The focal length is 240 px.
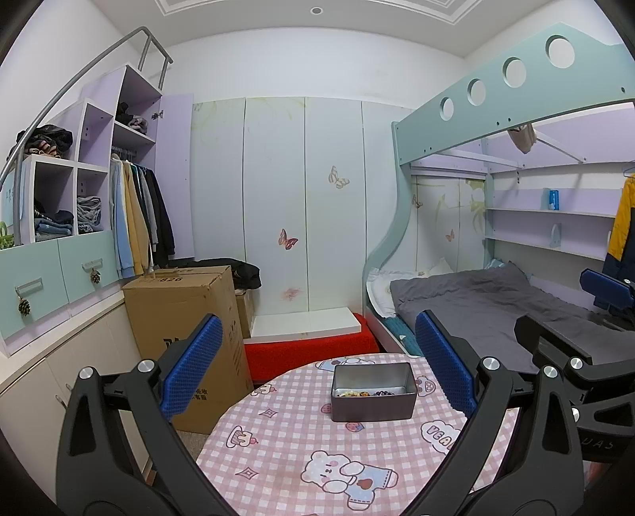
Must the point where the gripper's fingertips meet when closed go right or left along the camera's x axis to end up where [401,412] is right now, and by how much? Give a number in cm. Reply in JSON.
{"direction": "right", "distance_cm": 13.9}

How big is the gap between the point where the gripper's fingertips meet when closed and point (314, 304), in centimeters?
153.3

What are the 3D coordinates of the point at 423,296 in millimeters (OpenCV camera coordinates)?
(608, 303, 1323)

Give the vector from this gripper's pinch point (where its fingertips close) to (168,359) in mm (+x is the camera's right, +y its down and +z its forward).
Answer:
(-58, 9, -57)

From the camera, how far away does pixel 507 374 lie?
56 mm

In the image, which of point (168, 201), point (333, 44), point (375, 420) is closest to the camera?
point (375, 420)

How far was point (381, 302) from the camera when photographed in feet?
4.709

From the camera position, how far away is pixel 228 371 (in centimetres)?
85.7

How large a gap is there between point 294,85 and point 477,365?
1780 millimetres

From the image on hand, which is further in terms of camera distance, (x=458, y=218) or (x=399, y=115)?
(x=458, y=218)

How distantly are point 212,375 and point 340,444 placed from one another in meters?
0.768

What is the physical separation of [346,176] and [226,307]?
108.0 centimetres

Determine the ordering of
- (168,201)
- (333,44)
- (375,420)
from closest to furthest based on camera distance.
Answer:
(375,420) → (168,201) → (333,44)

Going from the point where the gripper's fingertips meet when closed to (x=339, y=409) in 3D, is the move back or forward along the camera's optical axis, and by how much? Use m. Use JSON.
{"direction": "forward", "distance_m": 0.205}

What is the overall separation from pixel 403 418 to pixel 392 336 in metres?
0.902

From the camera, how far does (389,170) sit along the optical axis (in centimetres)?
157.3

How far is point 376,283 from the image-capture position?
156.4 cm

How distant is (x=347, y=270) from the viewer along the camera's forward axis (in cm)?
162.4

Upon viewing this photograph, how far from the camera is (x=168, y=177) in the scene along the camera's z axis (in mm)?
1289

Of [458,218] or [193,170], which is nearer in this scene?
[193,170]

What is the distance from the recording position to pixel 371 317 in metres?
1.504

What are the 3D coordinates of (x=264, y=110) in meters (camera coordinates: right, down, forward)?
(-0.354, -0.880, 1.410)

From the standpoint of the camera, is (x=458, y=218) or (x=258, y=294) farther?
(x=458, y=218)

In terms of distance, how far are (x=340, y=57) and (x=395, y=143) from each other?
0.796 meters

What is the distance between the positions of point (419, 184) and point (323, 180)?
0.693 metres

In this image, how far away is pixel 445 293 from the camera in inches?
51.92

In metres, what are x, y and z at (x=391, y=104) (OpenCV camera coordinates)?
(0.527, -1.021, 1.535)
